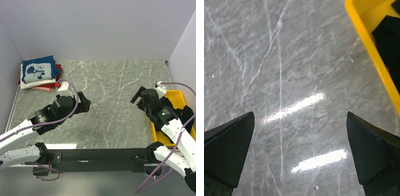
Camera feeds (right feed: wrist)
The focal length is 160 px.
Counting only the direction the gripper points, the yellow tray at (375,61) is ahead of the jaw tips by 10.9 centimetres.
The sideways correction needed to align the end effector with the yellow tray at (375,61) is 10.7 centimetres to the right.
